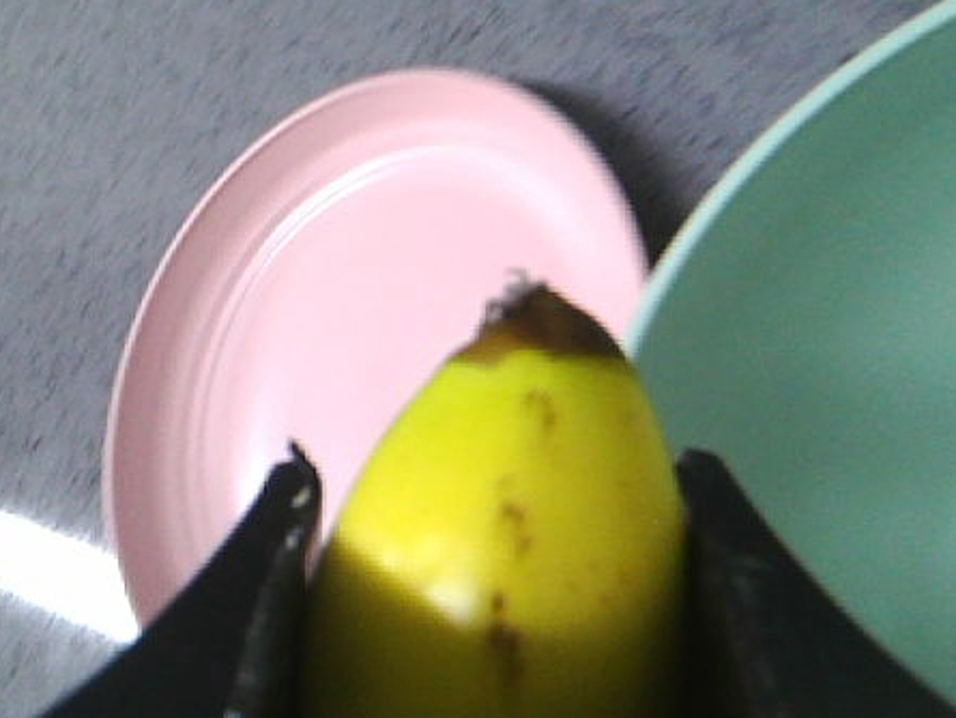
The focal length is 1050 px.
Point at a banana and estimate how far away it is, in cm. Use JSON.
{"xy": [490, 633], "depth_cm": 8.0}
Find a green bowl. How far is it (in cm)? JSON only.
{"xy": [888, 319], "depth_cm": 21.1}
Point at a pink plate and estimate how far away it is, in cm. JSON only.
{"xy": [344, 256], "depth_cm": 35.2}
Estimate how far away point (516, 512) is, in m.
0.085
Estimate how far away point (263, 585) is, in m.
0.082
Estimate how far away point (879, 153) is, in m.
0.190
